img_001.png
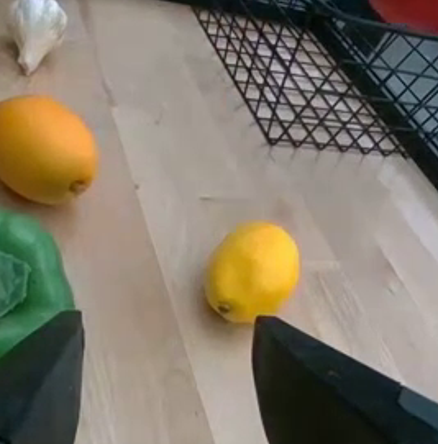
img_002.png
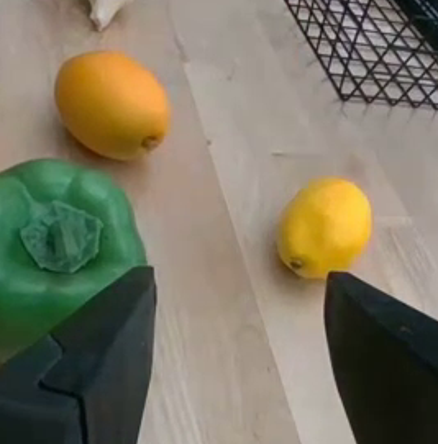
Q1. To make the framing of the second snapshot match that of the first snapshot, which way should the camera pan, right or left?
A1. Right

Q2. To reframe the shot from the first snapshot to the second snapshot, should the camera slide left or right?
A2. Left

